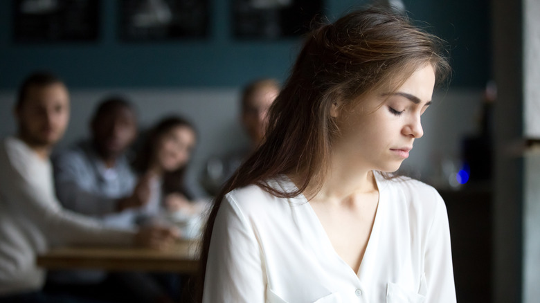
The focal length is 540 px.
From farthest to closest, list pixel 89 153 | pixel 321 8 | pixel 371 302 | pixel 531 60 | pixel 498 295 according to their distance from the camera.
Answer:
1. pixel 321 8
2. pixel 89 153
3. pixel 498 295
4. pixel 531 60
5. pixel 371 302

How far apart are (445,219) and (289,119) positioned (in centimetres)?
34

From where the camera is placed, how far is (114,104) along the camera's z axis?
3.09 metres

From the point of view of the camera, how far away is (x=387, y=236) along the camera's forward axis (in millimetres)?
970

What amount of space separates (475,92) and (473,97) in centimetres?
4

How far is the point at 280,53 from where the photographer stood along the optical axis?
399 centimetres

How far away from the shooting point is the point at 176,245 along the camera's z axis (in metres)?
1.86

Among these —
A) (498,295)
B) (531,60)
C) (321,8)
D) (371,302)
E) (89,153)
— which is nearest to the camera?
(371,302)

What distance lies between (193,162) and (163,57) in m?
0.84

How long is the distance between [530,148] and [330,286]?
680mm

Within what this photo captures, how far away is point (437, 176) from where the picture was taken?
3621 millimetres

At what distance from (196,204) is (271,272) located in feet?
6.06

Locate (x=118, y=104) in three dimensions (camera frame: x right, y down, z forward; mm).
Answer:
(-868, -272, 3090)

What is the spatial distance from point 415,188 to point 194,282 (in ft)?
1.63

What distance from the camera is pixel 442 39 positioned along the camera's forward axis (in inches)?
38.3

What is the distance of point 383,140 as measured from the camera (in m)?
0.87

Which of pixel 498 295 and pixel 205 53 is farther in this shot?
pixel 205 53

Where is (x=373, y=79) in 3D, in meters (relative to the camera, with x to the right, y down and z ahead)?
(0.17, -0.12, 0.87)

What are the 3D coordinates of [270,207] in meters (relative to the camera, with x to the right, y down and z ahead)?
(0.00, 0.10, 0.93)

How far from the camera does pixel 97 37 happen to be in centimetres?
411

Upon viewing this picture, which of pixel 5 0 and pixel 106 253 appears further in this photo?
pixel 5 0

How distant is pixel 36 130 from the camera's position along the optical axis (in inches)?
79.9
